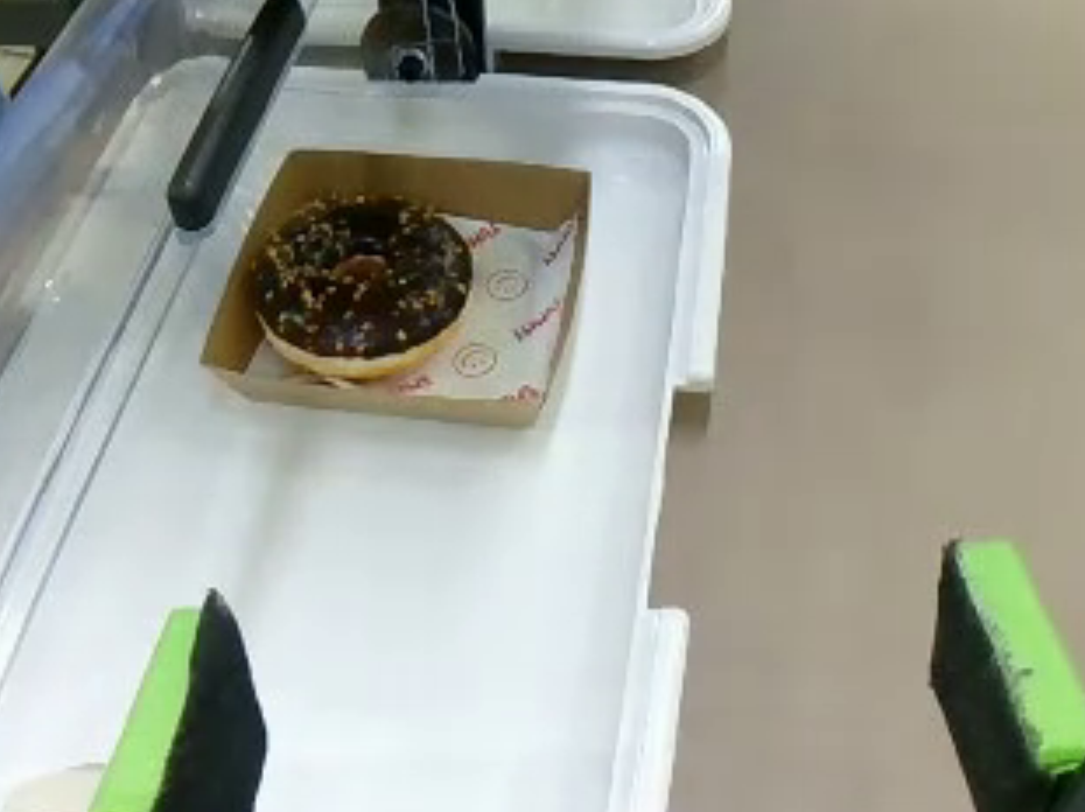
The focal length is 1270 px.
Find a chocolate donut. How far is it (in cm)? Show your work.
Pixel: (365, 278)
Edge pixels: (254, 306), (466, 245)
Apparent size = √((466 − 254)² + (306 − 245)²) = 221 px
Actual size ≈ 9.5 cm
Distance = focal length × actual size / apparent size = 1270 × 9.5 / 221 = 54.6 cm
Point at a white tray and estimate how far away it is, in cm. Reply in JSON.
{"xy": [414, 673], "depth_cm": 42.5}
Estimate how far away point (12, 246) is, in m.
0.584
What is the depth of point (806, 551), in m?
0.482
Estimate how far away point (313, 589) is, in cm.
45.2
